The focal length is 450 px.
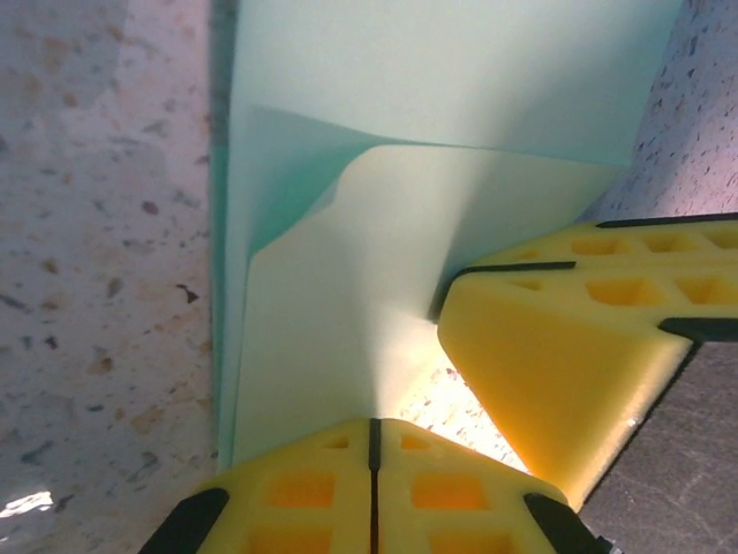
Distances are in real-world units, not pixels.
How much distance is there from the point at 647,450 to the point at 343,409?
4.9 centimetres

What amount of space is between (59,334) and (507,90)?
0.241ft

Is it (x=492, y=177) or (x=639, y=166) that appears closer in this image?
(x=492, y=177)

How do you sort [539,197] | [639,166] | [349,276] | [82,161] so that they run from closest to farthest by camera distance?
[82,161], [349,276], [539,197], [639,166]

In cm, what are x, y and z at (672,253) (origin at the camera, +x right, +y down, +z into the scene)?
(5.5, -0.4, 8.0)

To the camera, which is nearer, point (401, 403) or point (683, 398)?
point (683, 398)

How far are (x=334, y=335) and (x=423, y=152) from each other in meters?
0.033

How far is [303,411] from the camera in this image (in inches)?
3.08

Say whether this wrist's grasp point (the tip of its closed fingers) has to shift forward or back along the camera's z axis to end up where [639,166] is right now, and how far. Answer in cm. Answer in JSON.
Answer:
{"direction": "forward", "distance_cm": 2.8}

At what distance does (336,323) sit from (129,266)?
33mm

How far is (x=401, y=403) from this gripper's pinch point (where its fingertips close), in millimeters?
10

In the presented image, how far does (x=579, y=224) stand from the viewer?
0.337 feet

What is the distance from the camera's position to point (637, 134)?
0.112 m

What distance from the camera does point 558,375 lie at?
6.8 cm

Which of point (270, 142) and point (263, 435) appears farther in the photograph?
point (263, 435)

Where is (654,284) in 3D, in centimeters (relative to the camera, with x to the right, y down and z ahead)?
(4.6, 0.1, 7.1)

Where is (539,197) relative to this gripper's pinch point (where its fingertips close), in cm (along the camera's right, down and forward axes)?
(3.4, -5.1, 0.0)

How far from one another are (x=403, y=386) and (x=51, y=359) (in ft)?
0.207

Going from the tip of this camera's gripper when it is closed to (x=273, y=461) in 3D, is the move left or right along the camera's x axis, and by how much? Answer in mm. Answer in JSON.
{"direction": "left", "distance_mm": 16}

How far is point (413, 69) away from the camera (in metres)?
0.062

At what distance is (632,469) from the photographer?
0.065 meters

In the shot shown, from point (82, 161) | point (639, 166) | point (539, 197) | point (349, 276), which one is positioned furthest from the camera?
point (639, 166)

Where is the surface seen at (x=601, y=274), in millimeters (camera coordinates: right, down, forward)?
(40, 0, 77)

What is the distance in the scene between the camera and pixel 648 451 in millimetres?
63

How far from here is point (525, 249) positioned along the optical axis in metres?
0.092

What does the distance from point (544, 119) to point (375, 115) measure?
1.60 inches

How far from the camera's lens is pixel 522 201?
0.090 m
